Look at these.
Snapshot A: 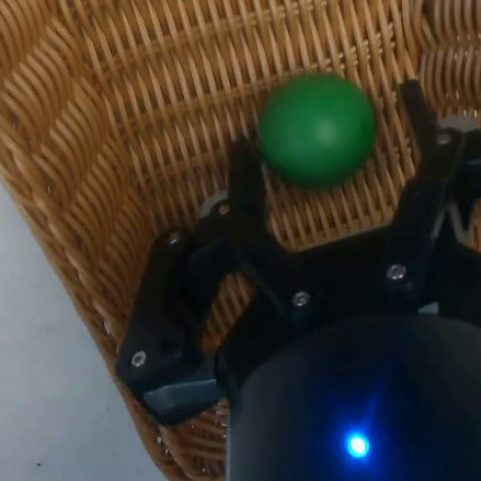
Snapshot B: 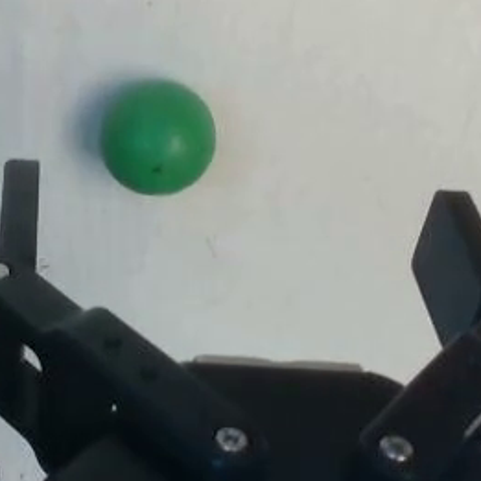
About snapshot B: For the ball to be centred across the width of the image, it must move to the right.
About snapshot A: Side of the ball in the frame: right.
